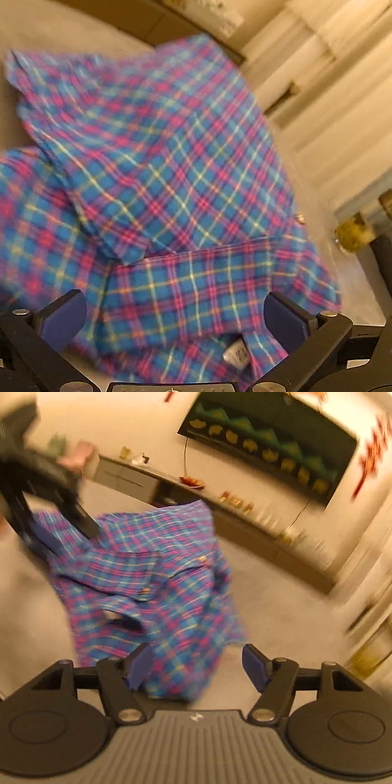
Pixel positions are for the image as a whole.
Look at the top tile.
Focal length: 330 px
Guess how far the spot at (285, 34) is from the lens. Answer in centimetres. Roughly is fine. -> 194 centimetres
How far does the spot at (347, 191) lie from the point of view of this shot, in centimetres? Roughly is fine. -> 191 centimetres
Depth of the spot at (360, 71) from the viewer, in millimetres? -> 1923 millimetres
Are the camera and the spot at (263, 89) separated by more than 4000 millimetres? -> no
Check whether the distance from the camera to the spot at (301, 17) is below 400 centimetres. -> yes
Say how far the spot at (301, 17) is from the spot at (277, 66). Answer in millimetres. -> 389 millimetres
